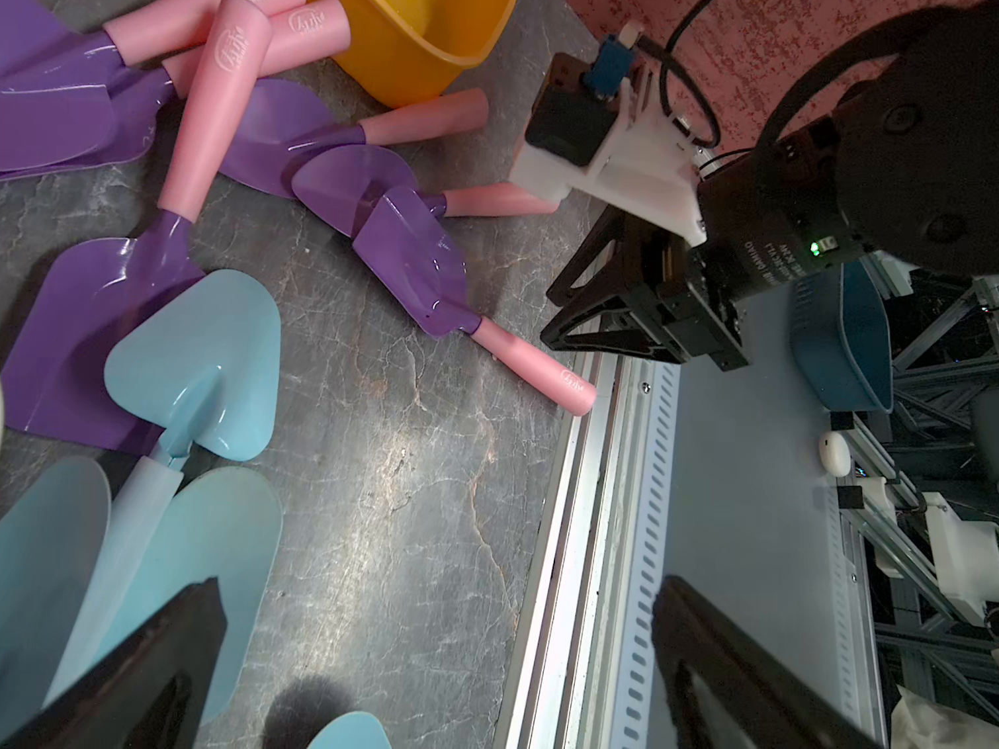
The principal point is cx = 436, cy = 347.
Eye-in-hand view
> What is the vector from the point where the gripper's fingertips close together to the pink handle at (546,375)? Camera axes: x right, y down, z forward. Unit: m.
(0.081, -0.033, 0.223)
